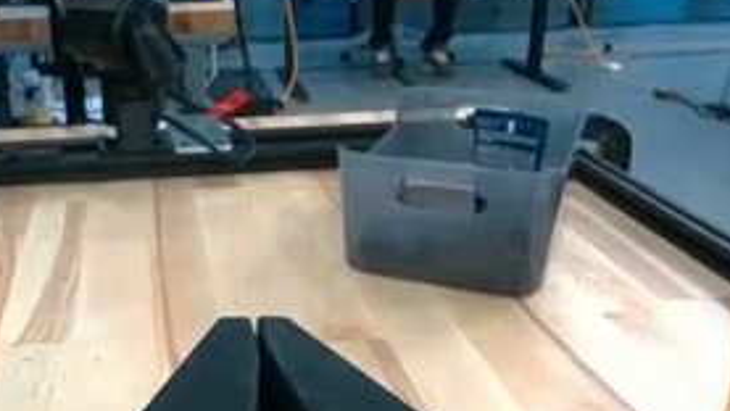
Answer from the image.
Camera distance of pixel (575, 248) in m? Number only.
0.629
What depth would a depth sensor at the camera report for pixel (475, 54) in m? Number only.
5.217
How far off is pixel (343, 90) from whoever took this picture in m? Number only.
4.680
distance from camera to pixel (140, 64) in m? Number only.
0.700
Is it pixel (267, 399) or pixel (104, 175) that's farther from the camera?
pixel (104, 175)
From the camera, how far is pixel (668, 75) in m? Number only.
4.865
